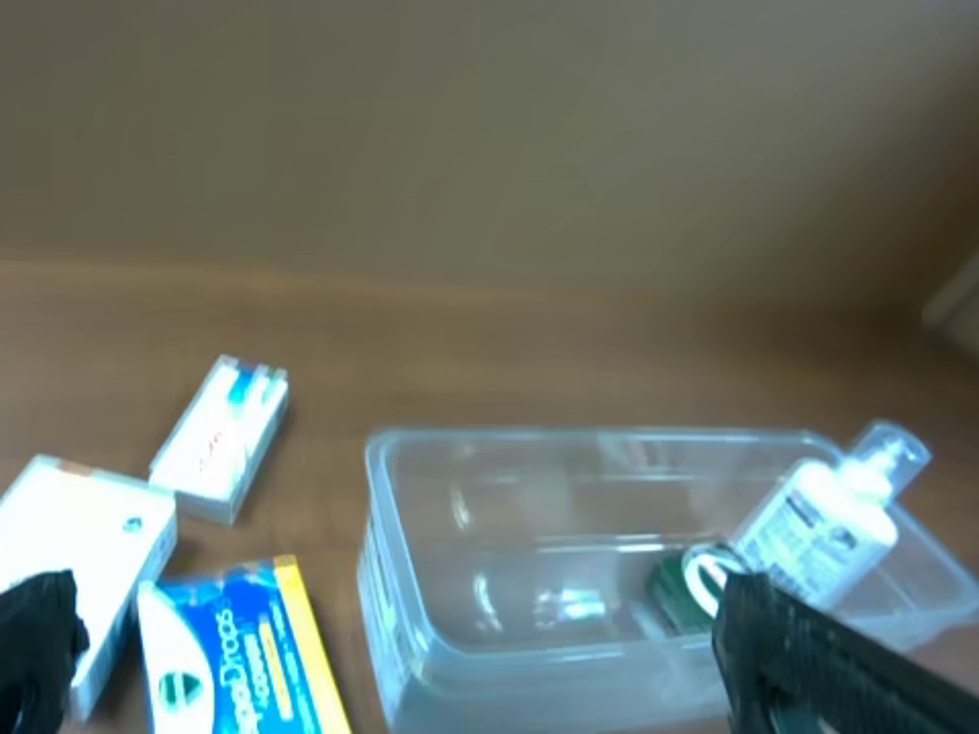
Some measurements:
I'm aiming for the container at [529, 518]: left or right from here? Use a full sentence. The container at [529, 518] is positioned to the gripper's right.
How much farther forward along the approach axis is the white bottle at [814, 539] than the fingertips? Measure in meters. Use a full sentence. Only counting the approach direction, the white bottle at [814, 539] is forward of the fingertip plane by 0.225 meters.
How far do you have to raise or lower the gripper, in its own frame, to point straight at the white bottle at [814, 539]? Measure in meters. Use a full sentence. The gripper's vertical error to the white bottle at [814, 539], expressed in its own frame, is 0.181 meters down.
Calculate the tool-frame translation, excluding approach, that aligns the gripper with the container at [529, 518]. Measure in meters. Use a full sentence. To line the gripper up with the container at [529, 518] in its own frame, it should move 0.081 meters right and 0.199 meters down.
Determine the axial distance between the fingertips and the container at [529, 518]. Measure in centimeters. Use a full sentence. The container at [529, 518] lies ahead of the gripper tips, along the gripper axis, by 26.6 centimeters.
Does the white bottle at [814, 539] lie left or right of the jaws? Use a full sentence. Aligning the TCP with the white bottle at [814, 539] requires a shift to the right.
